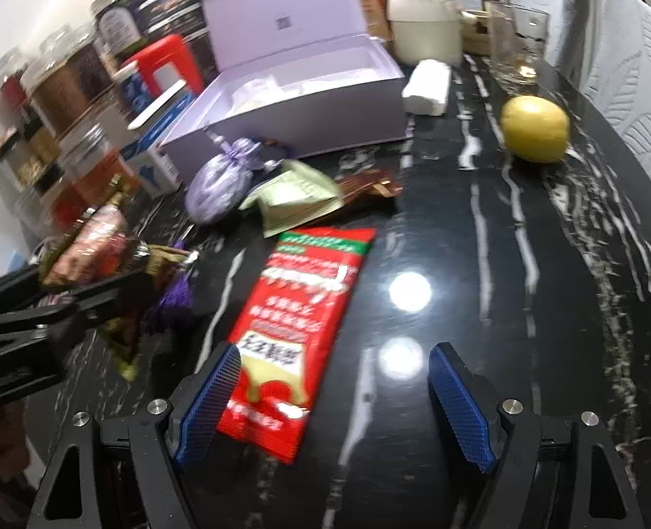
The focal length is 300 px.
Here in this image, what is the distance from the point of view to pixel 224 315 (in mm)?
172

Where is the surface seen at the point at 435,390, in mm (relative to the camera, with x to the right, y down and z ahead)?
(45, 52, 108)

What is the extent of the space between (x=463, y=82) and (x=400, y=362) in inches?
13.39

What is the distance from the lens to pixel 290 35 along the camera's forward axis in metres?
0.322

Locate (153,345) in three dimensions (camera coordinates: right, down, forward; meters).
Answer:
(-0.118, 0.055, 0.172)

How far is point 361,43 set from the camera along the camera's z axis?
0.326 meters

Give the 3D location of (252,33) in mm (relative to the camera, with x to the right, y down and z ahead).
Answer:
(-108, -331, 320)

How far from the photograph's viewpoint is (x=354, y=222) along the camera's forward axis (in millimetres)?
189

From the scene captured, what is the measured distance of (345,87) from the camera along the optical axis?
0.645 ft

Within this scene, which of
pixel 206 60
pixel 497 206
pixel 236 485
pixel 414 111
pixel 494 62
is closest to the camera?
pixel 236 485

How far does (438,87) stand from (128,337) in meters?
0.335

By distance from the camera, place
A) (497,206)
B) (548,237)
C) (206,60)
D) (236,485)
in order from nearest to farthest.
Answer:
1. (236,485)
2. (548,237)
3. (497,206)
4. (206,60)

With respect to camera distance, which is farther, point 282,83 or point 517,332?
point 282,83

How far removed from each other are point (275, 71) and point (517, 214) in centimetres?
37.5

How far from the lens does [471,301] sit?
13.9cm

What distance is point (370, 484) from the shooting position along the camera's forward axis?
3.99 inches

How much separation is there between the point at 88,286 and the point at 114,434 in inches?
2.93

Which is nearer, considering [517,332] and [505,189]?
[517,332]

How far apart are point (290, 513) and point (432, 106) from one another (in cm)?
32.3

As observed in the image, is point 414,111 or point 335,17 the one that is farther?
point 335,17

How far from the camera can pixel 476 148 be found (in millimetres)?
208

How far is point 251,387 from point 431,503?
10.0cm

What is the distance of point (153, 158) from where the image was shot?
0.243 metres
